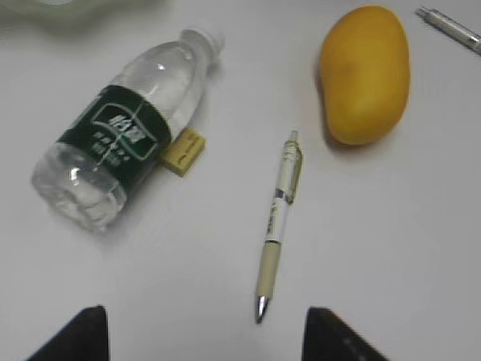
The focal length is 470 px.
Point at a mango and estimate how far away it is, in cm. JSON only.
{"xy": [364, 74], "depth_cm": 33.4}
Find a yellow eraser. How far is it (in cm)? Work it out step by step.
Position in the image: (182, 152)
Edges: (170, 169), (197, 132)
Size in pixels = √((197 - 170)² + (169 - 132)²) = 46 px
Physical size ≈ 3.5 cm
Depth = focal length · physical size / size in pixels = 470 · 3.5 / 46 = 35.8 cm
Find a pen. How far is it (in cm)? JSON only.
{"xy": [292, 154], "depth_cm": 35.0}
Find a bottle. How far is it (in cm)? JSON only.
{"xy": [93, 169], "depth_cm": 28.3}
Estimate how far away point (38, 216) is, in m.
0.324
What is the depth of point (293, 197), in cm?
34.3
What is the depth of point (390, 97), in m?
0.330
